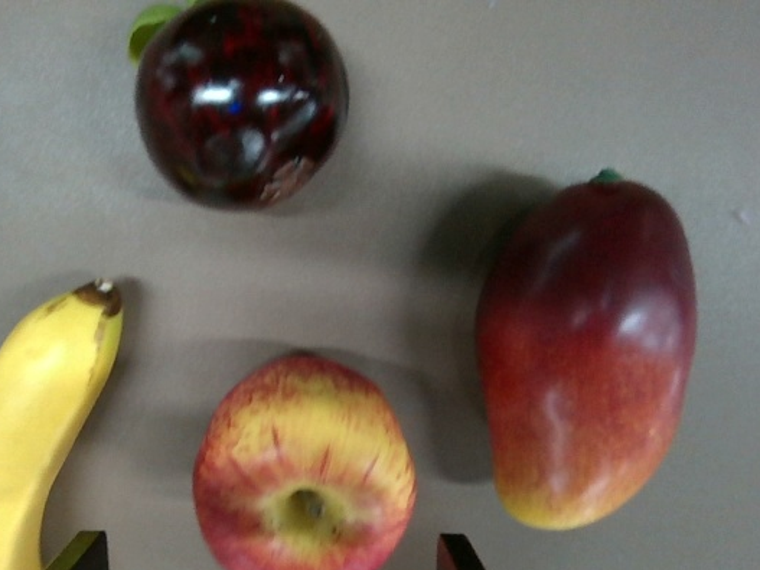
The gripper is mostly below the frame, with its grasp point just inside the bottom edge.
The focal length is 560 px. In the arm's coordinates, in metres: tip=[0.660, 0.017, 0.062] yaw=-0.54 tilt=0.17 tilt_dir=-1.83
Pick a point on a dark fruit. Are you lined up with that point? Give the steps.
Dark fruit: at (240, 80)
Where the gripper would land: (272, 555)
Gap right in the picture: about -0.003 m
Gap up in the picture: about 0.133 m
Picture right, in the arm's axes = (cos(yaw), sin(yaw)) = (cos(-0.54), sin(-0.54)) = (0.858, -0.514)
Picture up, in the arm's axes = (-sin(yaw), cos(yaw)) = (0.514, 0.858)
Move = gap right * picture right + gap up * picture up = -0.003 * (0.858, -0.514) + 0.133 * (0.514, 0.858) = (0.066, 0.116) m
Goal = tip + move = (0.660, 0.017) + (0.066, 0.116) = (0.726, 0.133) m
Length of the move = sqrt(0.066^2 + 0.116^2) = 0.133 m
Lined up (within 0.02 m)? 0.133 >= 0.02, so no
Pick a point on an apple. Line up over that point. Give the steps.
Apple: at (305, 469)
Where the gripper would land: (272, 555)
Gap right in the picture: about 0.011 m
Gap up in the picture: about 0.029 m
Picture right, in the arm's axes = (cos(yaw), sin(yaw)) = (cos(-0.54), sin(-0.54)) = (0.858, -0.514)
Picture up, in the arm's axes = (-sin(yaw), cos(yaw)) = (0.514, 0.858)
Move = gap right * picture right + gap up * picture up = 0.011 * (0.858, -0.514) + 0.029 * (0.514, 0.858) = (0.024, 0.019) m
Goal = tip + move = (0.660, 0.017) + (0.024, 0.019) = (0.684, 0.036) m
Length of the move = sqrt(0.024^2 + 0.019^2) = 0.031 m
Lined up already (within 0.02 m)? 0.031 >= 0.02, so no
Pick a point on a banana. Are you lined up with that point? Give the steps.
Banana: at (38, 390)
Where the gripper would land: (272, 555)
Gap right in the picture: about -0.075 m
Gap up in the picture: about 0.045 m
Picture right, in the arm's axes = (cos(yaw), sin(yaw)) = (cos(-0.54), sin(-0.54)) = (0.858, -0.514)
Picture up, in the arm's axes = (-sin(yaw), cos(yaw)) = (0.514, 0.858)
Move = gap right * picture right + gap up * picture up = -0.075 * (0.858, -0.514) + 0.045 * (0.514, 0.858) = (-0.041, 0.077) m
Goal = tip + move = (0.660, 0.017) + (-0.041, 0.077) = (0.619, 0.094) m
Length of the move = sqrt((-0.041)^2 + 0.077^2) = 0.087 m
Lined up (within 0.02 m)? 0.087 >= 0.02, so no
